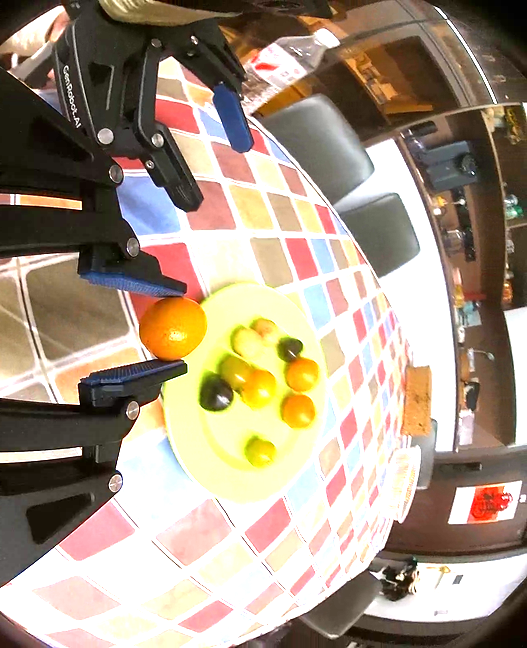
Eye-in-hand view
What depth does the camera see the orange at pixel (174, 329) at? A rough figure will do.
110 millimetres
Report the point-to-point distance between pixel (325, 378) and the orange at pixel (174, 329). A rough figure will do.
253 millimetres
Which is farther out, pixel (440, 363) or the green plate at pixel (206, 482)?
pixel (440, 363)
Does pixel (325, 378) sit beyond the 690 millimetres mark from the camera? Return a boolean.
false
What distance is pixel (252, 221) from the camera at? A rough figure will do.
291 millimetres
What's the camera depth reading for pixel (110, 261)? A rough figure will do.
71 millimetres
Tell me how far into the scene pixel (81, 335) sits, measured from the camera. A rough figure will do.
147 millimetres
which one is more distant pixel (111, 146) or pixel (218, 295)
pixel (218, 295)
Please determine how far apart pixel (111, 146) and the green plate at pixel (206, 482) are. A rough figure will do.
222 millimetres
